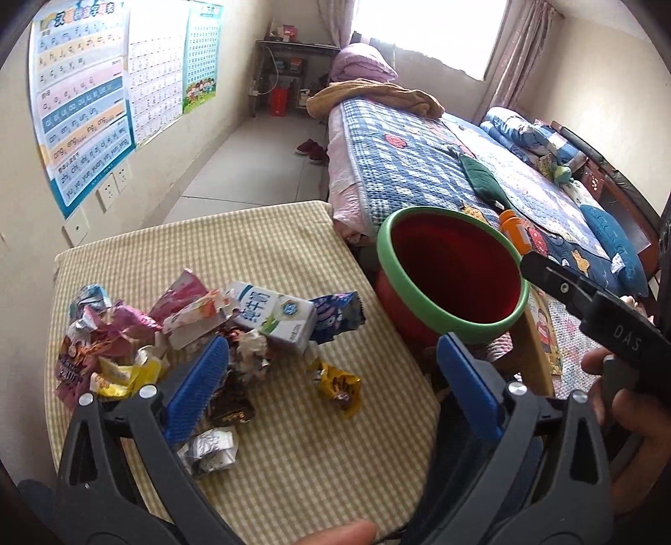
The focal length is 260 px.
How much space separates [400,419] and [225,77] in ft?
6.086

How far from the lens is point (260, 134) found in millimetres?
1727

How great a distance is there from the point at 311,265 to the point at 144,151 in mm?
874

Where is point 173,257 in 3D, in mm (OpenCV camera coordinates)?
(-252, -9, 350)

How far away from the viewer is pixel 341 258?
41.8 cm

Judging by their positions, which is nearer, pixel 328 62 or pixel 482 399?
pixel 482 399

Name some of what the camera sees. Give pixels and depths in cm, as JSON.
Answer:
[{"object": "table", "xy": [273, 243], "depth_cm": 41.1}, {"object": "bin", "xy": [450, 318], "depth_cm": 26.6}]

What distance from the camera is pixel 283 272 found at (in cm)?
37.9

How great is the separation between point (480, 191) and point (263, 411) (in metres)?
0.743

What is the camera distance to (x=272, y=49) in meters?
1.701

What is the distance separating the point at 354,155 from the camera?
2.048ft

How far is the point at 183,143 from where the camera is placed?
102.5 centimetres

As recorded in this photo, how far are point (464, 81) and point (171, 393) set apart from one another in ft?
10.297

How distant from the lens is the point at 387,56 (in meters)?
1.806

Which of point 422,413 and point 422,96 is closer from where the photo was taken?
point 422,413

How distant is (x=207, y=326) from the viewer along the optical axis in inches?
9.43

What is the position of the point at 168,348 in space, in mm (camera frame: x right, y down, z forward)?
(-197, 102, 249)

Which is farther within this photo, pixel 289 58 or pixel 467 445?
pixel 289 58
